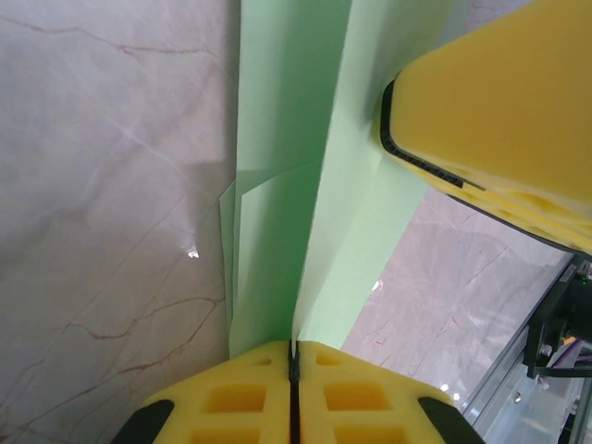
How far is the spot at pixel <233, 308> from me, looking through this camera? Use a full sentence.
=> The spot at pixel <233, 308> sits 8.1 cm from the camera.
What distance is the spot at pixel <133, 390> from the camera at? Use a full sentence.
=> The camera sees the spot at pixel <133, 390> at a depth of 7.0 cm.
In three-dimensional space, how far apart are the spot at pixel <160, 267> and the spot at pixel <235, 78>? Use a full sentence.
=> Between the spot at pixel <160, 267> and the spot at pixel <235, 78>, the distance is 3.9 cm.
